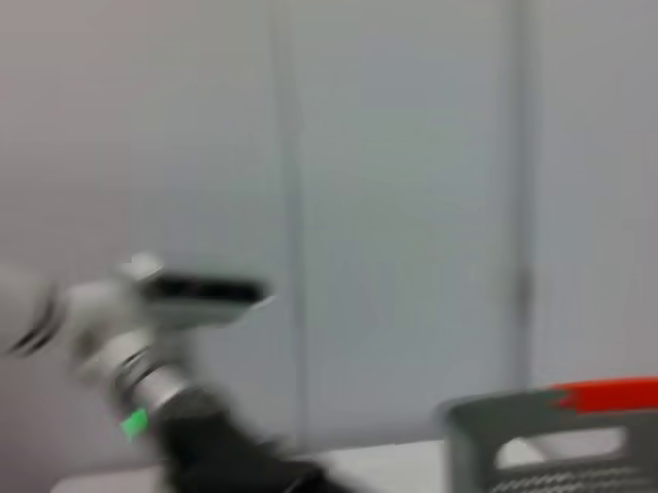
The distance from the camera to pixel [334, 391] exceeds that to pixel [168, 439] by 39.9 cm.
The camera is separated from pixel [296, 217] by 76.4 cm.
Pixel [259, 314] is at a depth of 77.3 cm.
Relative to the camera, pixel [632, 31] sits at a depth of 79.1 cm.
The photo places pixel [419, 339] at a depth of 83.0 cm.
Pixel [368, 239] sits 79.0 cm from the camera.
